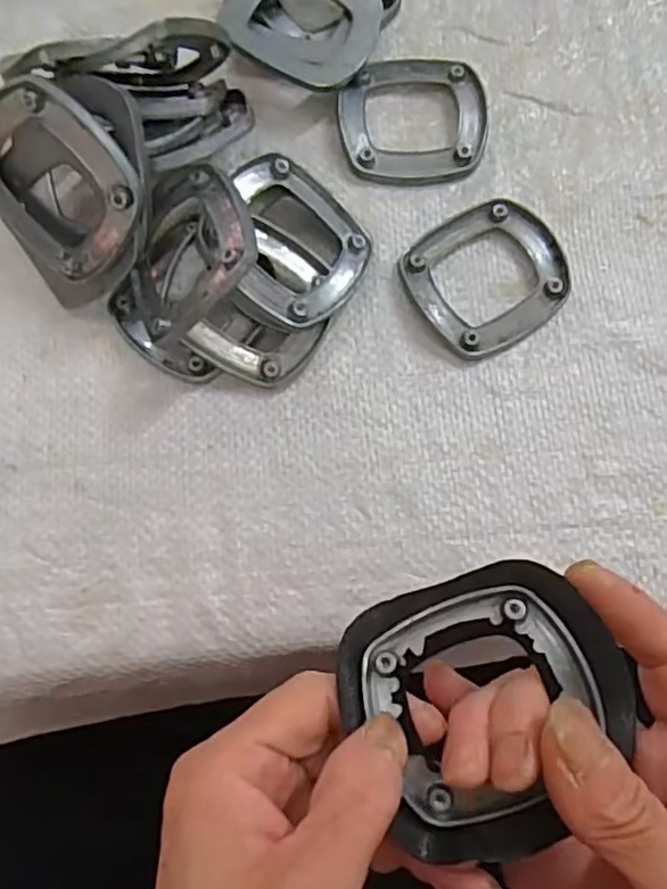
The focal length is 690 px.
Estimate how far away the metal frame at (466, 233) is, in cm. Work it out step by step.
Edge pixels: (425, 319), (553, 234)
Actual span ≈ 6.1 cm
Apparent span = √((553 - 425)² + (319 - 234)²) = 154 px
Distance = focal length · actual span / apparent span = 690 · 6.1 / 154 = 27.3 cm
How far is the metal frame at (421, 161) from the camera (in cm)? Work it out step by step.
Edge pixels: (337, 121), (488, 121)
Actual span ≈ 6.3 cm
Apparent span = 488 - 337 = 151 px
Distance = focal length · actual span / apparent span = 690 · 6.3 / 151 = 28.8 cm
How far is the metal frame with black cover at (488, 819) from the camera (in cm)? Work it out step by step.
Edge pixels: (390, 833), (651, 713)
Actual span ≈ 8.1 cm
Apparent span = √((651 - 390)² + (833 - 713)²) = 287 px
Distance = focal length · actual span / apparent span = 690 · 8.1 / 287 = 19.5 cm
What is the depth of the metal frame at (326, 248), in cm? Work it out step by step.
Edge pixels: (285, 157), (285, 330)
Actual span ≈ 6.6 cm
Apparent span = 330 - 157 = 173 px
Distance = focal length · actual span / apparent span = 690 · 6.6 / 173 = 26.3 cm
